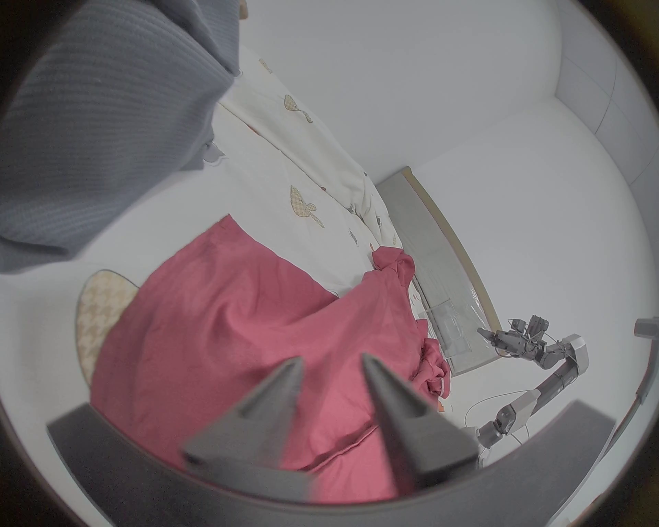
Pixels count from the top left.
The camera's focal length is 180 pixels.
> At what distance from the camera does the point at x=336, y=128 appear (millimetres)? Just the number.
785
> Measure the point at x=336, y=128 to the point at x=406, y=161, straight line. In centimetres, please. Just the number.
70.2
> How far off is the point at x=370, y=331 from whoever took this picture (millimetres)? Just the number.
217
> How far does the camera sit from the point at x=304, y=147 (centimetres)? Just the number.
34.9
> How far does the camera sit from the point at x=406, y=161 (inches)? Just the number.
47.1
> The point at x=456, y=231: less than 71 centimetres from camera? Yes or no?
no
